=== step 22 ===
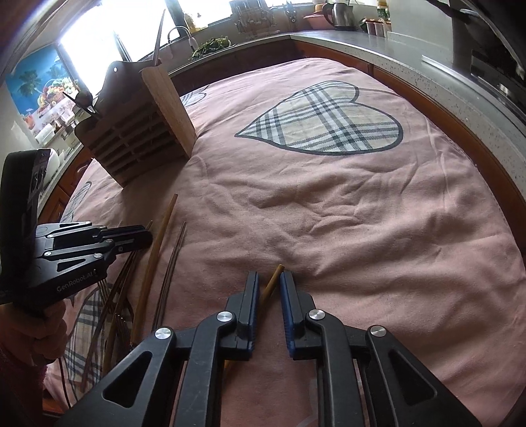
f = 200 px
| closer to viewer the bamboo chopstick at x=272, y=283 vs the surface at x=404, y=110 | The bamboo chopstick at x=272, y=283. |
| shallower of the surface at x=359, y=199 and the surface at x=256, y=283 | The surface at x=256, y=283. |
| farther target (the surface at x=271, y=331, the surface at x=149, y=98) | The surface at x=149, y=98. |
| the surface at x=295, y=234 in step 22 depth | 13.6 centimeters. |
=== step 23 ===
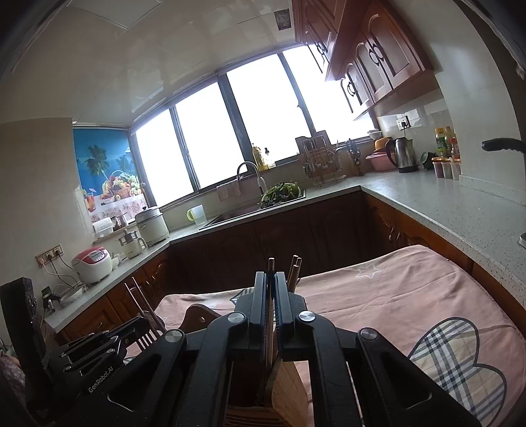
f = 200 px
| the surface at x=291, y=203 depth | 122.8 centimeters. |
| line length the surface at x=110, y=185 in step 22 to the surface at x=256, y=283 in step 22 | 34.7 centimeters. |
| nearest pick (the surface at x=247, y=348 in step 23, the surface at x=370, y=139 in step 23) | The surface at x=247, y=348 in step 23. |
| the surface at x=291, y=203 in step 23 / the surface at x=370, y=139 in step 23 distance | 104.3 centimeters. |
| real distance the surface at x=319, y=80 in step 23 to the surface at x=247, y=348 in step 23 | 217.9 centimeters. |
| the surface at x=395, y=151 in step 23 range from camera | 104.9 centimeters. |
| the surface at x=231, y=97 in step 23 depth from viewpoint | 176.1 centimeters. |
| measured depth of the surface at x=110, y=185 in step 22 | 28.5 centimeters. |
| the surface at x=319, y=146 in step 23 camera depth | 144.8 centimeters. |
